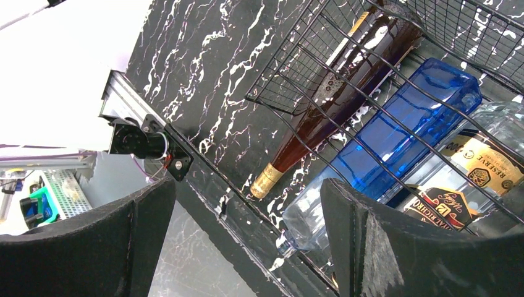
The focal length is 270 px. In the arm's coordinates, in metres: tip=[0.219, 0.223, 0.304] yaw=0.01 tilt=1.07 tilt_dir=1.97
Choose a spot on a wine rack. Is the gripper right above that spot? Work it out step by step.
Wine rack: pixel (474, 35)
Going straight down, the gripper lands at: (352, 175)
Gap right in the picture ~ 0.134 m
Gap up in the picture ~ 0.169 m
Picture right, in the arm's axes = (cos(yaw), sin(yaw)) = (cos(0.01), sin(0.01)) = (1.000, 0.010)
Picture up, in the arm's axes = (-sin(yaw), cos(yaw)) = (-0.010, 1.000)
Move = gap right * picture right + gap up * picture up = 0.134 * (1.000, 0.010) + 0.169 * (-0.010, 1.000) = (0.132, 0.170) m
Goal = tip + move = (0.219, 0.223) + (0.132, 0.170) = (0.351, 0.393) m
Length of the move = sqrt(0.132**2 + 0.170**2) = 0.215 m
Lined up (within 0.02 m)? 0.215 >= 0.02, so no
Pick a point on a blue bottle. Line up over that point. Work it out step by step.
Blue bottle: pixel (426, 117)
Going straight down, the gripper lands at: (352, 175)
Gap right in the picture ~ 0.081 m
Gap up in the picture ~ 0.063 m
Picture right, in the arm's axes = (cos(yaw), sin(yaw)) = (cos(0.01), sin(0.01)) = (1.000, 0.010)
Picture up, in the arm's axes = (-sin(yaw), cos(yaw)) = (-0.010, 1.000)
Move = gap right * picture right + gap up * picture up = 0.081 * (1.000, 0.010) + 0.063 * (-0.010, 1.000) = (0.080, 0.064) m
Goal = tip + move = (0.219, 0.223) + (0.080, 0.064) = (0.299, 0.287) m
Length of the move = sqrt(0.080**2 + 0.064**2) = 0.102 m
Lined up before the move (within 0.02 m)? 0.102 >= 0.02, so no
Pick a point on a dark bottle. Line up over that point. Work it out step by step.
Dark bottle: pixel (388, 35)
Going straight down, the gripper lands at: (352, 175)
Gap right in the picture ~ 0.048 m
Gap up in the picture ~ 0.163 m
Picture right, in the arm's axes = (cos(yaw), sin(yaw)) = (cos(0.01), sin(0.01)) = (1.000, 0.010)
Picture up, in the arm's axes = (-sin(yaw), cos(yaw)) = (-0.010, 1.000)
Move = gap right * picture right + gap up * picture up = 0.048 * (1.000, 0.010) + 0.163 * (-0.010, 1.000) = (0.046, 0.163) m
Goal = tip + move = (0.219, 0.223) + (0.046, 0.163) = (0.265, 0.386) m
Length of the move = sqrt(0.046**2 + 0.163**2) = 0.169 m
Lined up before the move (within 0.02 m)? 0.169 >= 0.02, so no
